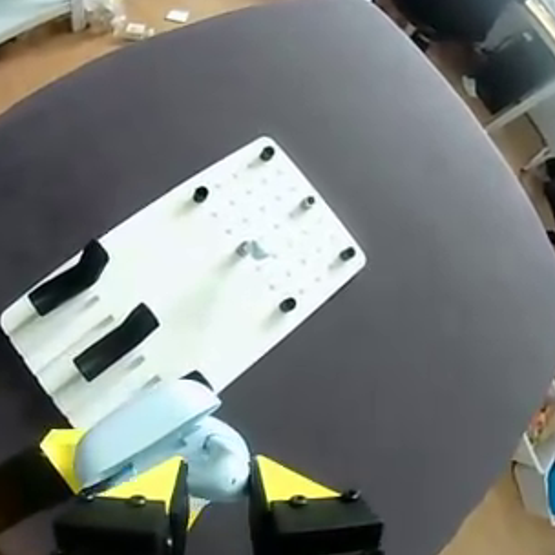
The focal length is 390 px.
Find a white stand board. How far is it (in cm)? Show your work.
Pixel: (230, 267)
Endpoints: (133, 218), (240, 374)
Span in the image = sqrt((240 - 133)^2 + (374 - 218)^2) = 189 px
True span: about 15.8 cm
Distance = focal length * true span / span in the image = 390 * 15.8 / 189 = 32.6 cm
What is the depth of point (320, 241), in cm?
34.6
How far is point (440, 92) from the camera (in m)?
0.441
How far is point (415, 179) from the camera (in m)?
0.395
